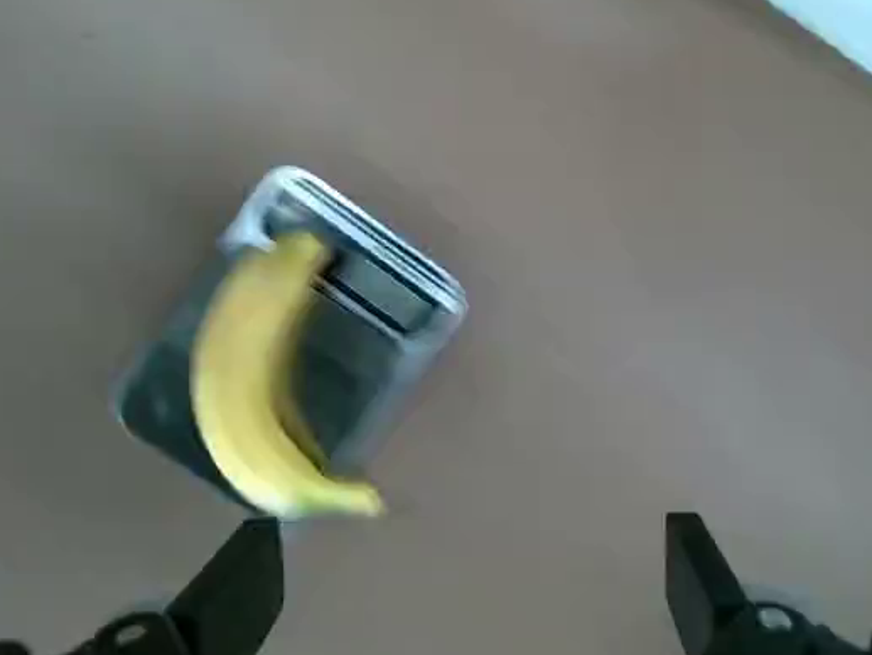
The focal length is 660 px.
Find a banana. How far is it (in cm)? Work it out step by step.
Position in the image: (255, 434)
Opposite edges: (245, 254), (300, 515)
Apparent size = √((300 - 245)² + (515 - 254)²) = 267 px
Physical size ≈ 16.4 cm
Depth = focal length · physical size / apparent size = 660 · 16.4 / 267 = 40.5 cm
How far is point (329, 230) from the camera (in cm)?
42.2
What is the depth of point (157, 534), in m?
0.43
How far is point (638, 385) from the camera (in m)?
0.45
